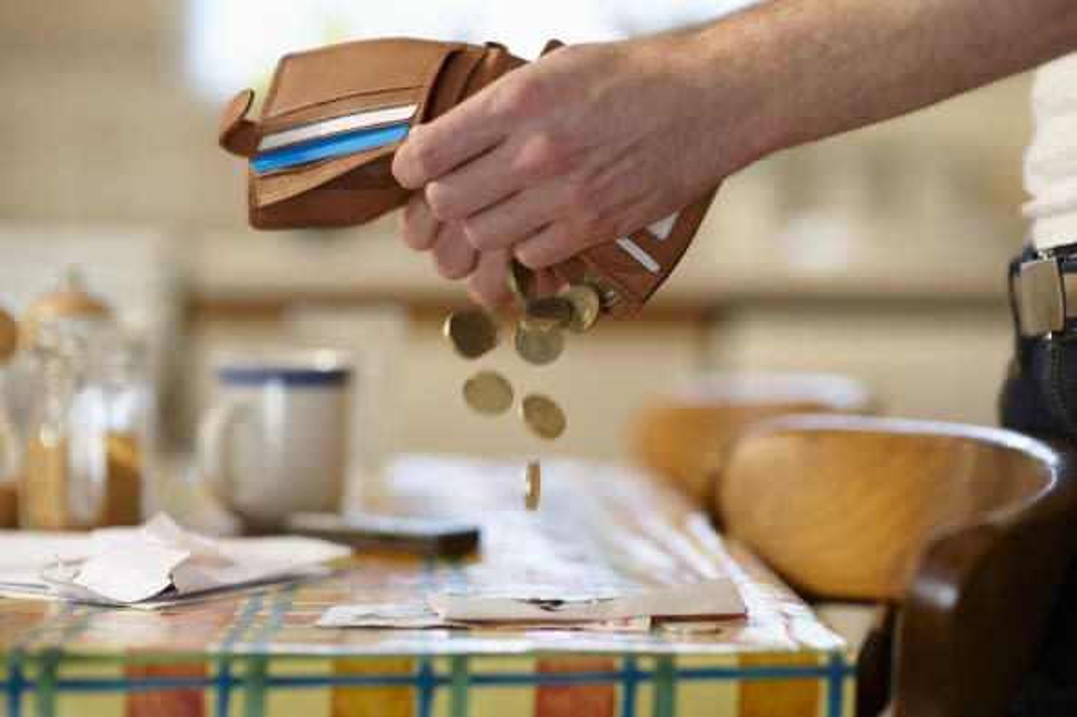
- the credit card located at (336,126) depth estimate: 40.0 in
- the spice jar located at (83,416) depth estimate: 45.0 in
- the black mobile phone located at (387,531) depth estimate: 43.3 in
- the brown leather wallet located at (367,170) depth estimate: 40.1 in
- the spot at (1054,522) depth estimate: 35.3 in
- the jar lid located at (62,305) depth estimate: 49.5 in
